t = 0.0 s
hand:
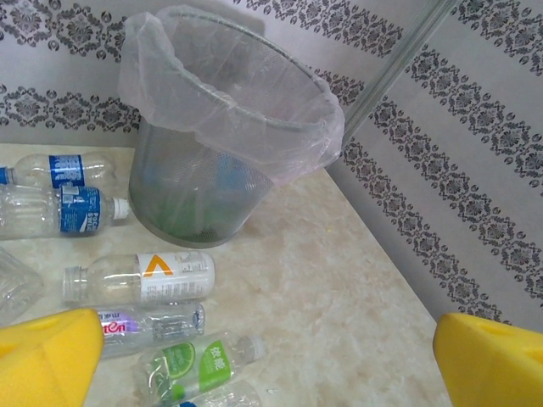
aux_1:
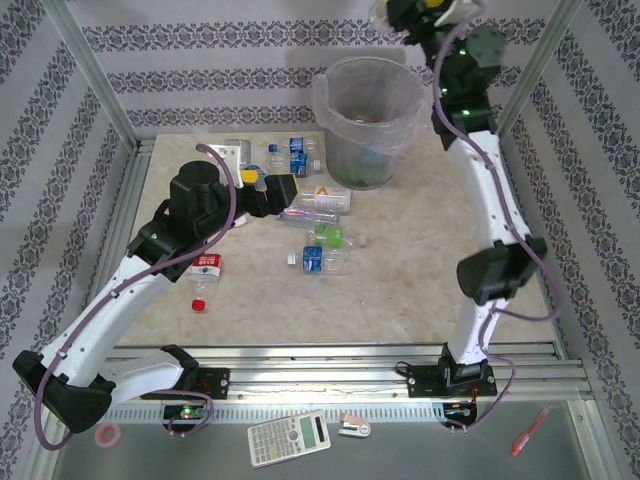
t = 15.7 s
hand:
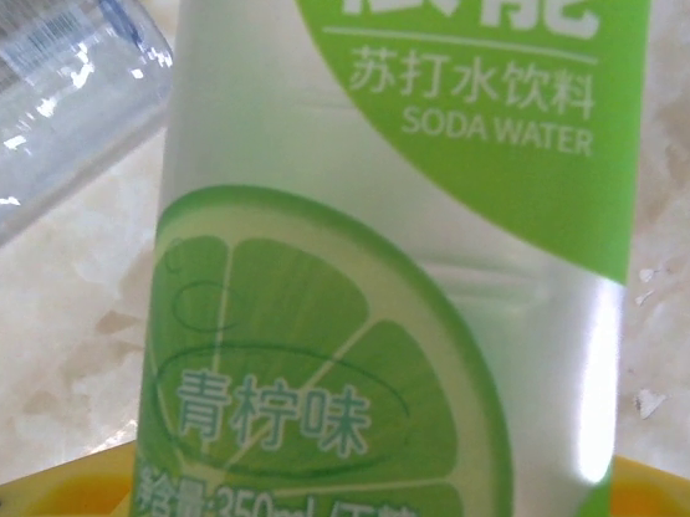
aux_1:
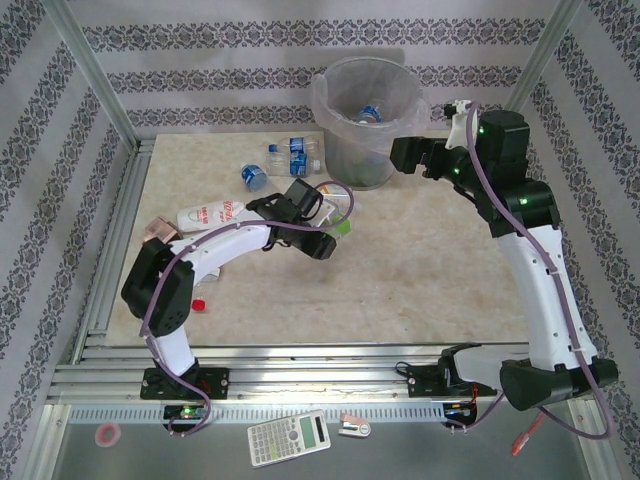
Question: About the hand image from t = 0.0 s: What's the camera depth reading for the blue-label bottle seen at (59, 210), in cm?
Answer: The distance from the camera to the blue-label bottle seen at (59, 210) is 43.4cm.

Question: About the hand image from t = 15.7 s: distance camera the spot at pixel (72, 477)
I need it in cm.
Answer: The spot at pixel (72, 477) has a depth from the camera of 7.0cm.

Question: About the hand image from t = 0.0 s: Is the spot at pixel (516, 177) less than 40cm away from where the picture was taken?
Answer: No.

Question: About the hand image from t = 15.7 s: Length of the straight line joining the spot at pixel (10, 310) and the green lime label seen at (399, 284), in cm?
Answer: The distance from the spot at pixel (10, 310) to the green lime label seen at (399, 284) is 17.3cm.

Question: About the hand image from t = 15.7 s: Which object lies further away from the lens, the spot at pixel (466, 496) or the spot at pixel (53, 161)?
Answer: Of the two, the spot at pixel (466, 496) and the spot at pixel (53, 161), the farther is the spot at pixel (53, 161).

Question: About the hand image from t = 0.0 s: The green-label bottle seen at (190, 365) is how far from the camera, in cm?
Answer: From the lens, the green-label bottle seen at (190, 365) is about 37.6cm away.

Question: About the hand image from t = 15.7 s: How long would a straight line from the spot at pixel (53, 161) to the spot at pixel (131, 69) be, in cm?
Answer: The direct distance between the spot at pixel (53, 161) and the spot at pixel (131, 69) works out to 4.4cm.

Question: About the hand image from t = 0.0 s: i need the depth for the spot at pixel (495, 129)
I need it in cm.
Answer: The spot at pixel (495, 129) has a depth from the camera of 63.7cm.

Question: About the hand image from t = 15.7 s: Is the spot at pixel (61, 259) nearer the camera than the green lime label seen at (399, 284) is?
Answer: No.

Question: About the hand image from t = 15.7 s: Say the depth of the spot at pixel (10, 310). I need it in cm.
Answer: The distance from the camera to the spot at pixel (10, 310) is 17.0cm.

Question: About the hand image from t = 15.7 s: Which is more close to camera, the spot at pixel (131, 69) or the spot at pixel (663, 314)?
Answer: Of the spot at pixel (131, 69) and the spot at pixel (663, 314), the one in front from the camera's view is the spot at pixel (131, 69).

